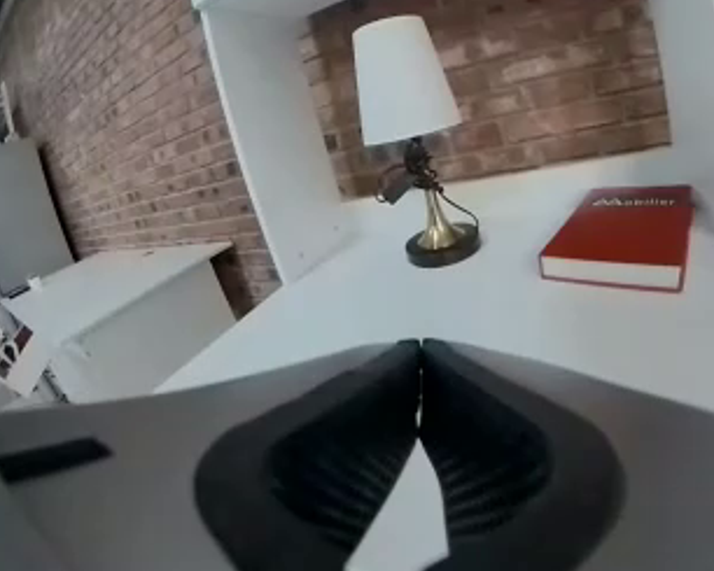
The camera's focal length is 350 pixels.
- Find the distance between the surface at <481, 189> and the camera. Report lengths in cm. No need to be exact. Digits only.
= 63
- Find the distance between the surface at <281, 131> and the camera. Report lengths in cm. No need to be exact. Digits only.
= 63
- Find the distance between the surface at <677, 122> and the camera. Report lengths in cm. No need to be exact. Digits only.
= 37
